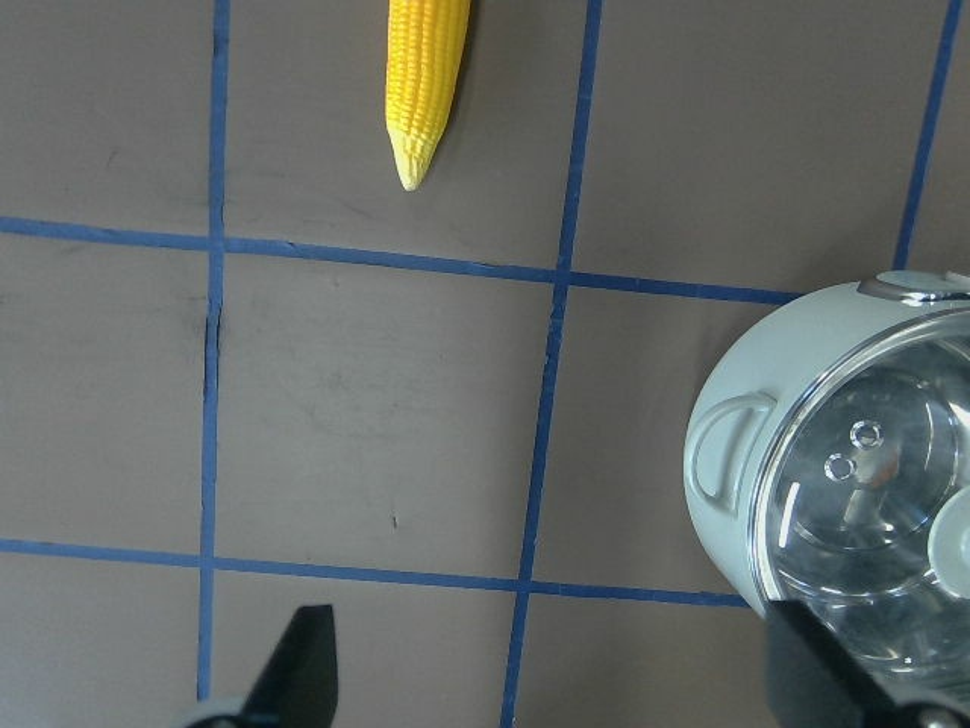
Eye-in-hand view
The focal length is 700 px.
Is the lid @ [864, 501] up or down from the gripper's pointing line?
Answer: down
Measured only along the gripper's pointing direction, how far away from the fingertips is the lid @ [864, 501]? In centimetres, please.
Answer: around 31.6 centimetres
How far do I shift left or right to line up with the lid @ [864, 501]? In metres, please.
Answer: 0.246 metres to the right
